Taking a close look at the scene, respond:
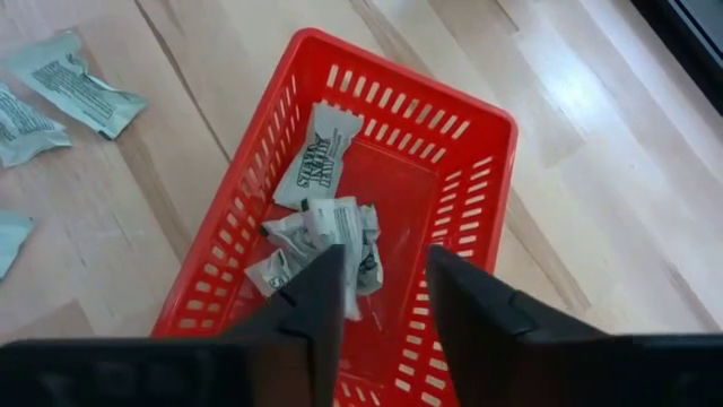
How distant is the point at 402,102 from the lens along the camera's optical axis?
183mm

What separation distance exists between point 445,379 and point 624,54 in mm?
297

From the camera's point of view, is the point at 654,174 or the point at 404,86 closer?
the point at 404,86

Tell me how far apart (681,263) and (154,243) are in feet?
1.066

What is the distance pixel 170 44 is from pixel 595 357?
0.239 meters

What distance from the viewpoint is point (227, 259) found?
155 millimetres

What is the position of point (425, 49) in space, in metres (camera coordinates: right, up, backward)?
(0.044, 0.103, -0.248)

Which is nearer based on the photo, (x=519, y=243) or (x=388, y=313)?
(x=388, y=313)

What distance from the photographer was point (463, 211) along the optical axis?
18.6 cm

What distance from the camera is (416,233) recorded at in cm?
20.7

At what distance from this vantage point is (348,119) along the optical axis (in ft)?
0.637

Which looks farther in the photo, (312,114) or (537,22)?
(537,22)

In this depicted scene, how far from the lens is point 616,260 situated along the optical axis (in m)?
0.236

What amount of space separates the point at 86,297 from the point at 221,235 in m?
0.078

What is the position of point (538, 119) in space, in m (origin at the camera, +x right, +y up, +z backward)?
(0.123, 0.057, -0.254)

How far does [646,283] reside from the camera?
236 millimetres

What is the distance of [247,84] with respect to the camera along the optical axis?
212mm
